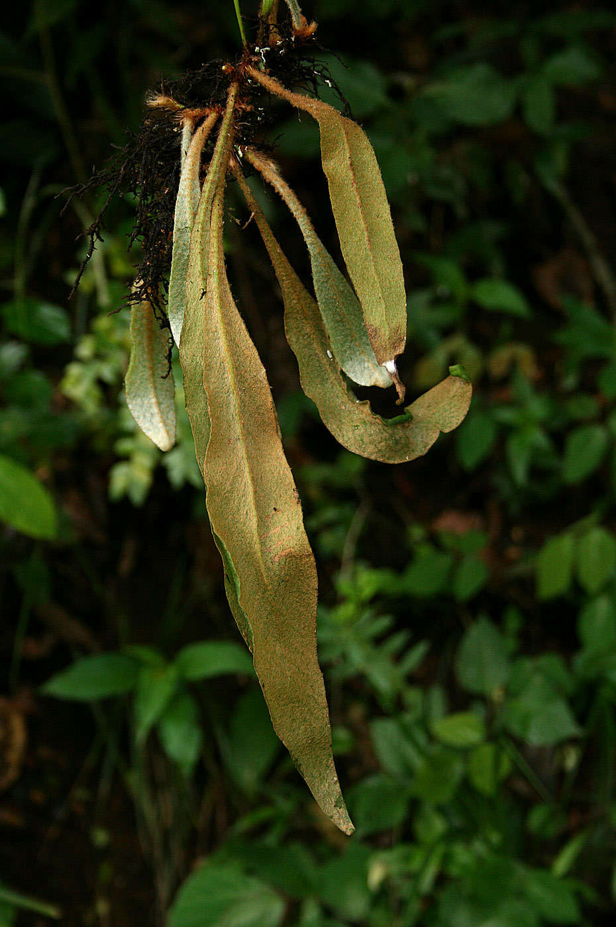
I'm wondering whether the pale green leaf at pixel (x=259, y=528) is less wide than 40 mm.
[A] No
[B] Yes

B

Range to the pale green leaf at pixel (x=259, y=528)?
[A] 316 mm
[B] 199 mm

A

